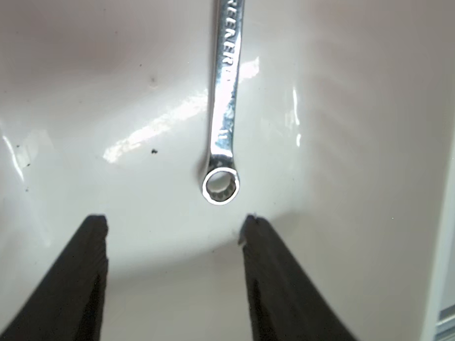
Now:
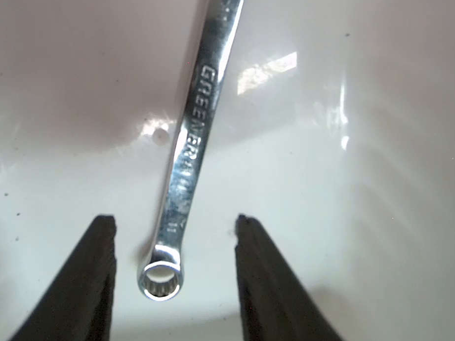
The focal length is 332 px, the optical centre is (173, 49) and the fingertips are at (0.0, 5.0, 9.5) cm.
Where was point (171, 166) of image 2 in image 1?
[214, 76]
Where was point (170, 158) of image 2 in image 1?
[210, 70]
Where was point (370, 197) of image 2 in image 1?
[328, 121]
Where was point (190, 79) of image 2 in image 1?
out of view
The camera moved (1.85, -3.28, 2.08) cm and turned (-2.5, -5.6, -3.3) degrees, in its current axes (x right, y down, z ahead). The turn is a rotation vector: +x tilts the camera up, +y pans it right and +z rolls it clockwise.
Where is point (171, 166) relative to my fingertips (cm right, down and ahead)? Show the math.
In image 1: (214, 76)
Lens distortion: small
With the camera's turn undone = (214, 76) rotated by (2.5, 5.6, 3.3) degrees = (246, 65)
Parallax in y = 65 - 166 = -101 px
Pixels from centre = 65 - 49 = 16 px
Depth = (focal length × move down - pixels from centre × move ahead) / parallax = (332 × (-3.28) - 16 × 2.08) / (-101) = (-1088.96 - 33.28) / (-101) = -1122.24 / (-101) = 11.1 cm
Right of the camera ≈ -0.1 cm
Down from the camera ≈ 3.7 cm
From the fingertips = (right, down, depth) - fingertips = (-0.1, 3.7, 11.1) - (0.0, 5.0, 9.5) = (-0.1, -1.3, 1.6) cm
Between the fingers? no
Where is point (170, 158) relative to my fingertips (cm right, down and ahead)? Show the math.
In image 1: (210, 70)
Lens distortion: small
With the camera's turn undone = (210, 70) rotated by (2.5, 5.6, 3.3) degrees = (242, 59)
Parallax in y = 59 - 158 = -99 px
Pixels from centre = 59 - 49 = 10 px
Depth = (focal length × move down - pixels from centre × move ahead) / parallax = (332 × (-3.28) - 10 × 2.08) / (-99) = (-1088.96 - 20.8) / (-99) = -1109.76 / (-99) = 11.2 cm
Right of the camera ≈ -0.1 cm
Down from the camera ≈ 3.4 cm
From the fingertips = (right, down, depth) - fingertips = (-0.1, 3.4, 11.2) - (0.0, 5.0, 9.5) = (-0.1, -1.6, 1.7) cm
Between the fingers? no
